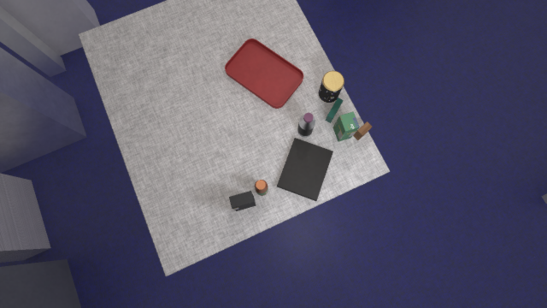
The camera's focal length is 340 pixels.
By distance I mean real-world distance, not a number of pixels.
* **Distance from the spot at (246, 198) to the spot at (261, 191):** 66 mm
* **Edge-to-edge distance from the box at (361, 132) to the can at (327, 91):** 136 mm
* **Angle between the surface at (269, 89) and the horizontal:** 0°
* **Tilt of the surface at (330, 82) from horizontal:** 1°
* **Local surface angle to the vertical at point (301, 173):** 90°
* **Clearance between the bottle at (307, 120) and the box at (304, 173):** 18 mm
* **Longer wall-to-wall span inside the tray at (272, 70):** 257 mm
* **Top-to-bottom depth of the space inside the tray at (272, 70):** 19 mm
